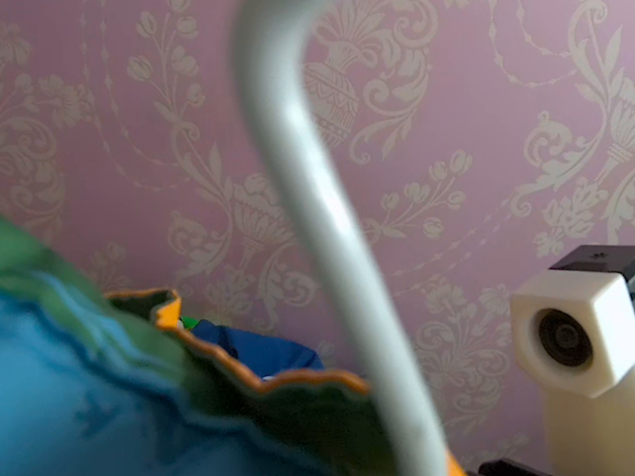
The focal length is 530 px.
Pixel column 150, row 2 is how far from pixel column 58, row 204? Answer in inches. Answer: They're about 9.3 inches apart.
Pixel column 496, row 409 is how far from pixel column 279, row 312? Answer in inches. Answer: They're about 12.1 inches apart.
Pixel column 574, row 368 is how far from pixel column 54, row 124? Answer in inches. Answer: They're about 21.6 inches apart.
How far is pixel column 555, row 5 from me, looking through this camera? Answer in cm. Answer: Its depth is about 43.7 centimetres.
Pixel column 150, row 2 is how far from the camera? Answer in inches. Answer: Somewhere near 19.5 inches.
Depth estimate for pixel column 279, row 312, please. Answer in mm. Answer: Somewhere near 645 millimetres.
